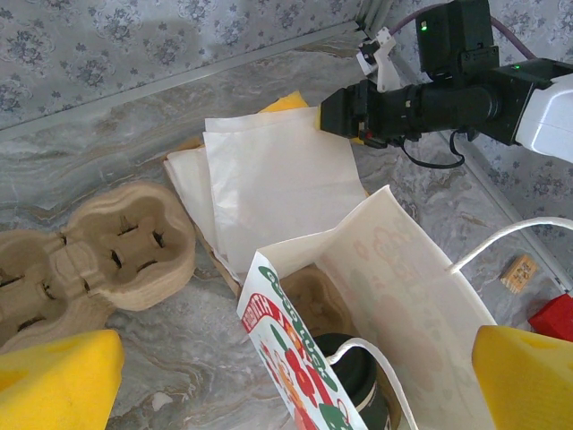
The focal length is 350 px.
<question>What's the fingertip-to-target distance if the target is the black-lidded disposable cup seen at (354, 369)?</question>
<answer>25.7 centimeters.</answer>
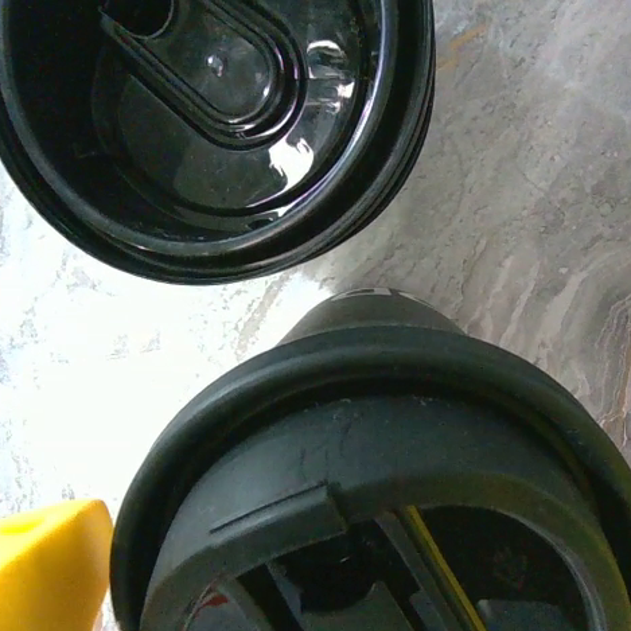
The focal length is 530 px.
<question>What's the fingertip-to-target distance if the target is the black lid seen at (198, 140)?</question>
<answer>8.8 centimeters.</answer>
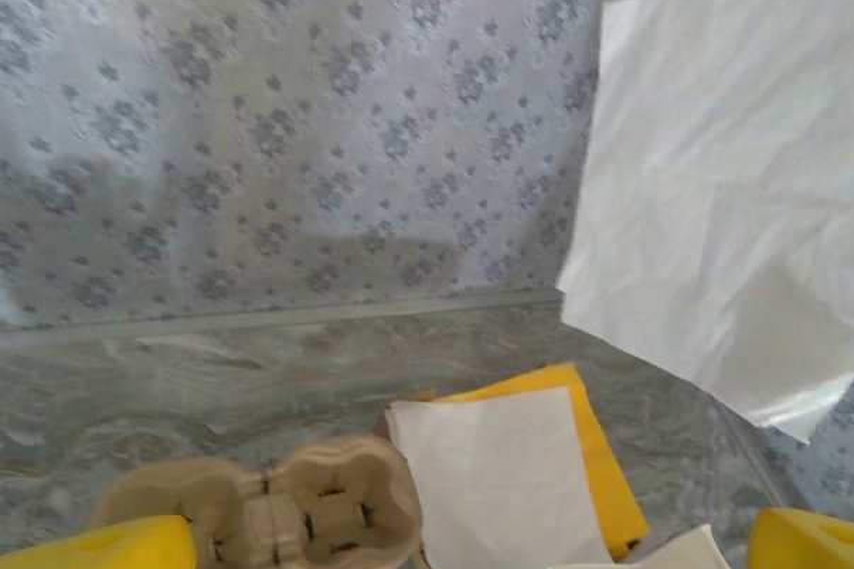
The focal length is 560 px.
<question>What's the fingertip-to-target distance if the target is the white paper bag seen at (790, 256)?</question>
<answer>19.6 centimeters.</answer>
